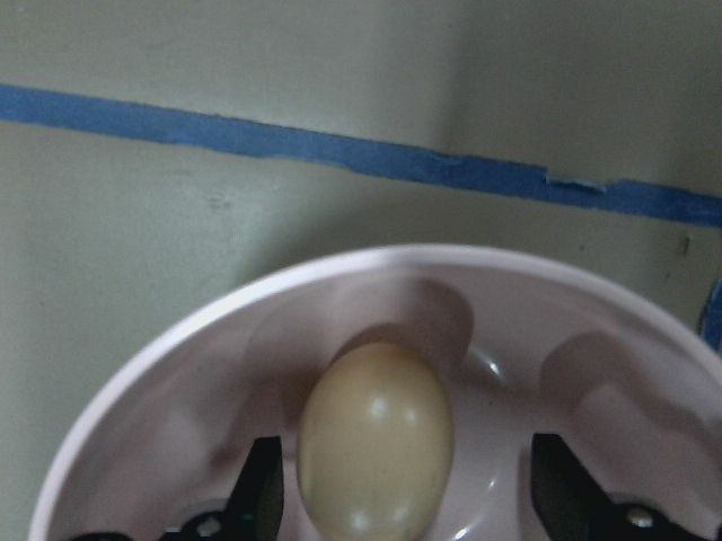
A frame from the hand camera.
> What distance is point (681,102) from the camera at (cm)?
15.1
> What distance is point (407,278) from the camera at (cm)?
13.5
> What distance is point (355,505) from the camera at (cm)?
12.5
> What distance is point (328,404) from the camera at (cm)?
12.8
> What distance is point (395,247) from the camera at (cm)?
15.7
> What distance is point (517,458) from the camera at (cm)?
15.6
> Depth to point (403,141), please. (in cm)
15.0
